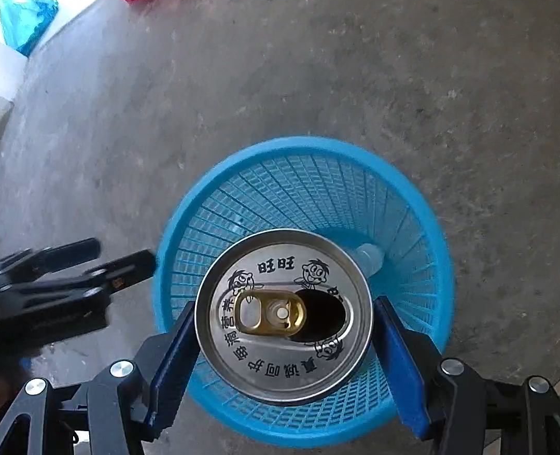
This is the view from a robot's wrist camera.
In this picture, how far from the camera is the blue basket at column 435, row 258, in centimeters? 21.4 cm from the camera.
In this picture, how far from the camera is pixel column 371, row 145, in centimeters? 47.1 cm from the camera.
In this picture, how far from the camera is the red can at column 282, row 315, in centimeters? 10.1 cm from the camera.
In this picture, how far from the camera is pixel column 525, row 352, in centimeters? 33.1 cm from the camera.
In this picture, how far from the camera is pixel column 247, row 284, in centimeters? 10.9 cm from the camera.
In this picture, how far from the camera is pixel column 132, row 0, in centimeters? 82.8 cm from the camera.
